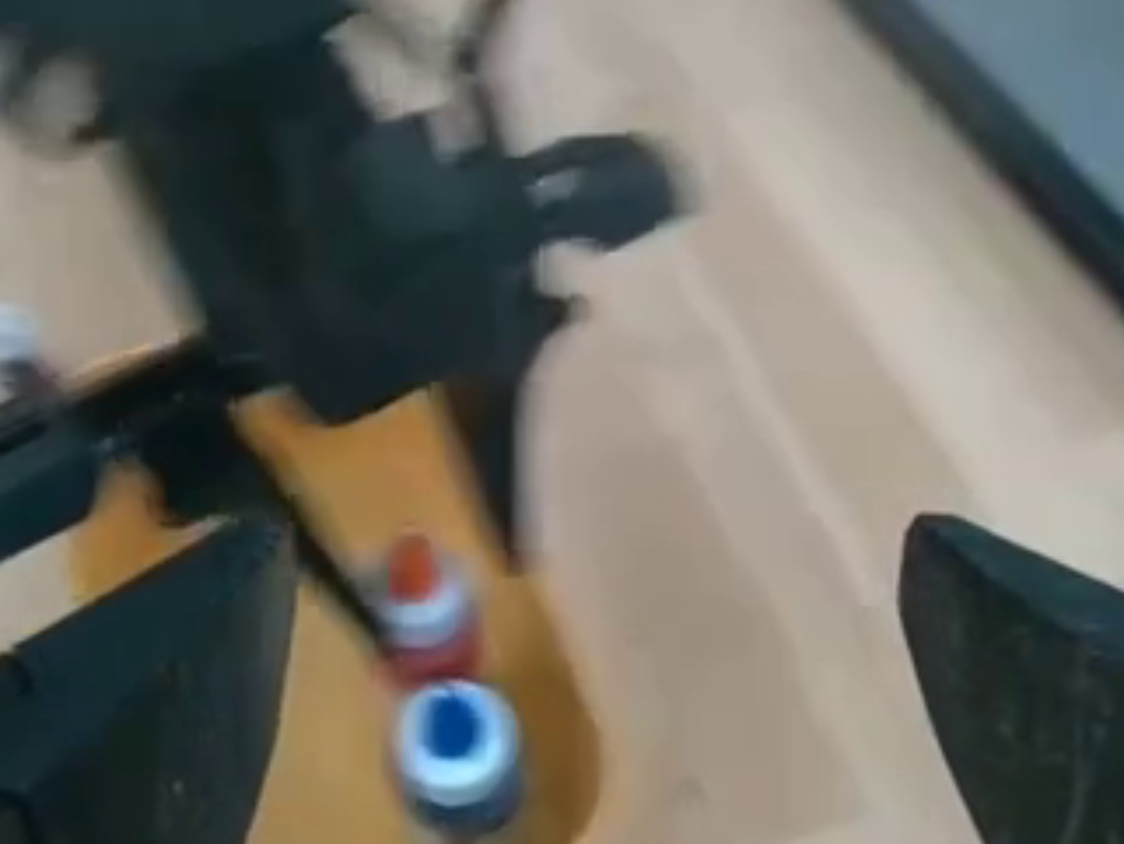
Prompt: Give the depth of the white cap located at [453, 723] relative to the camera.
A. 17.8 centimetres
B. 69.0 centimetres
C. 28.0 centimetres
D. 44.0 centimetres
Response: C. 28.0 centimetres

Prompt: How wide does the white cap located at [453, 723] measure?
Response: 2.9 centimetres.

